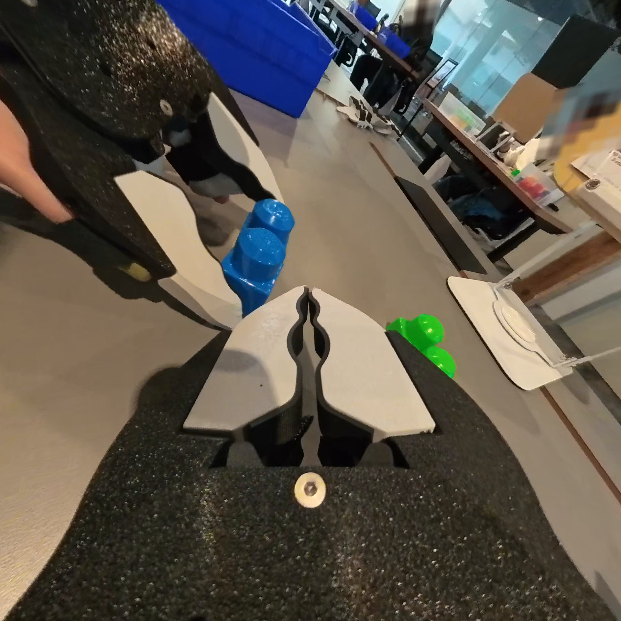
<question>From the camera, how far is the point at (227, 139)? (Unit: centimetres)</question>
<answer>14.8</answer>
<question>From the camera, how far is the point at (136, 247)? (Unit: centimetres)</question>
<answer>10.2</answer>
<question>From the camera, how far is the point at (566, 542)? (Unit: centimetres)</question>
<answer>20.3</answer>
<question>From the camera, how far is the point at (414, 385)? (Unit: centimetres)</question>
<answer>7.4</answer>
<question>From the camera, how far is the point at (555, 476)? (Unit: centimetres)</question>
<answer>24.2</answer>
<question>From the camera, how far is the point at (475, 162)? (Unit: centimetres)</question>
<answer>169.3</answer>
